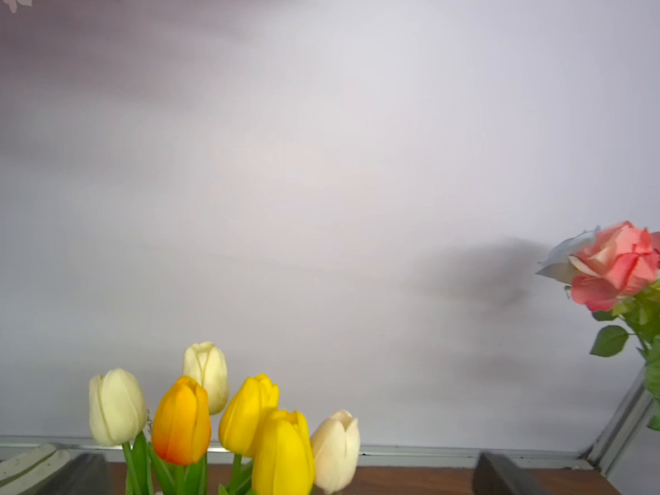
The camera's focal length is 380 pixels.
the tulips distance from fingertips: 0.128 metres.
